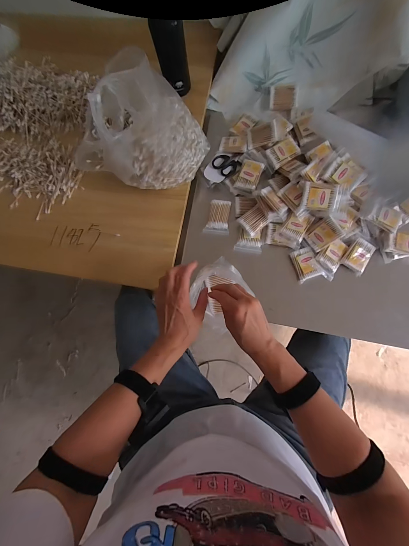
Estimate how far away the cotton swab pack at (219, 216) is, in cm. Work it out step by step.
Edge pixels: (218, 199), (215, 233)
True size: about 8.5 cm
Apparent size = sqrt((218 - 215)^2 + (233 - 199)^2) = 34 px
Focal length: about 240 px
Distance = focal length * true size / apparent size = 240 * 8.5 / 34 = 60.0 cm
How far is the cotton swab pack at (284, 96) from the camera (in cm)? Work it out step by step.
Edge pixels: (269, 98), (296, 98)
True size: about 6.9 cm
Apparent size = 296 - 269 = 27 px
Distance = focal length * true size / apparent size = 240 * 6.9 / 27 = 61.3 cm
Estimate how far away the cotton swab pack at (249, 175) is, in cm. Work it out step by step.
Edge pixels: (255, 160), (243, 190)
True size: about 7.9 cm
Apparent size = sqrt((255 - 243)^2 + (190 - 160)^2) = 32 px
Distance = focal length * true size / apparent size = 240 * 7.9 / 32 = 59.2 cm
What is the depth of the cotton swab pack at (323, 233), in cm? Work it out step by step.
Edge pixels: (308, 244), (339, 225)
True size: about 8.3 cm
Apparent size = sqrt((339 - 308)^2 + (244 - 225)^2) = 36 px
Distance = focal length * true size / apparent size = 240 * 8.3 / 36 = 55.3 cm
